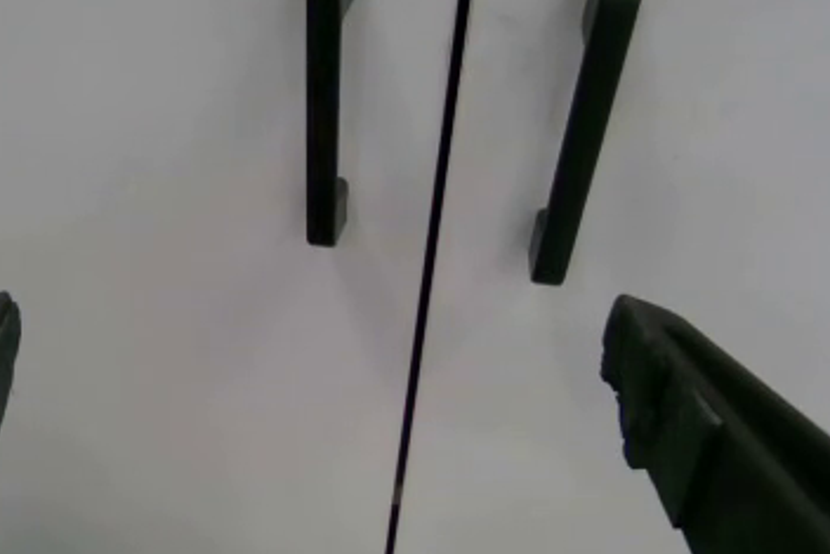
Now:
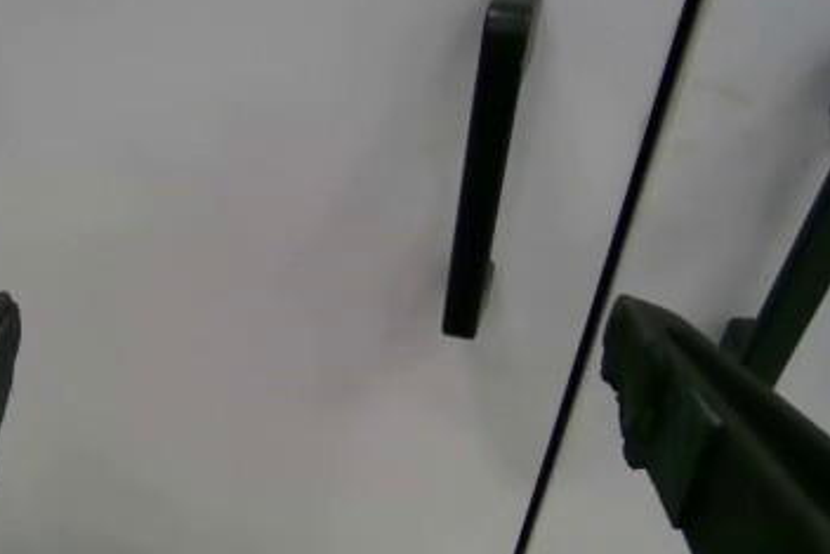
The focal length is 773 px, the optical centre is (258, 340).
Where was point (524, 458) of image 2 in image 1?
[394, 357]
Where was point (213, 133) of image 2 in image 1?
[96, 84]
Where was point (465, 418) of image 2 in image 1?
[340, 326]
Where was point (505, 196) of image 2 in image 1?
[347, 121]
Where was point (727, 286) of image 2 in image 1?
[527, 184]
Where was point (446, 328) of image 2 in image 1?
[311, 240]
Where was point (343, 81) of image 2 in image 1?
[201, 29]
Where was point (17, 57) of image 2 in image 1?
out of view
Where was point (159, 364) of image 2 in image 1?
[69, 308]
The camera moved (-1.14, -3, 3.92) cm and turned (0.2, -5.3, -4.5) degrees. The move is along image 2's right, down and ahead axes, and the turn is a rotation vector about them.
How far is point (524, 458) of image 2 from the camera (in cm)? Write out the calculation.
Match in image 1: (394, 357)
Lens distortion: small
With the camera's turn undone = (394, 357) rotated by (-0.2, 5.3, 4.5) degrees = (467, 374)
Parallax in y = 374 - 458 = -84 px
Pixels from centre = 374 - 340 = 34 px
Depth = (focal length * move down - pixels from centre * move ahead) / parallax = (773 * (-3) - 34 * 3.92) / (-84) = (-2319 - 133.28) / (-84) = -2452.28 / (-84) = 29.2 cm
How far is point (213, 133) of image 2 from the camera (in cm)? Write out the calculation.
Match in image 1: (96, 84)
Lens distortion: small
With the camera's turn undone = (96, 84) rotated by (-0.2, 5.3, 4.5) degrees = (190, 82)
Parallax in y = 82 - 133 = -51 px
Pixels from centre = 82 - 340 = -258 px
Depth = (focal length * move down - pixels from centre * move ahead) / parallax = (773 * (-3) - (-258) * 3.92) / (-51) = (-2319 - (-1011.36)) / (-51) = -1307.64 / (-51) = 25.6 cm
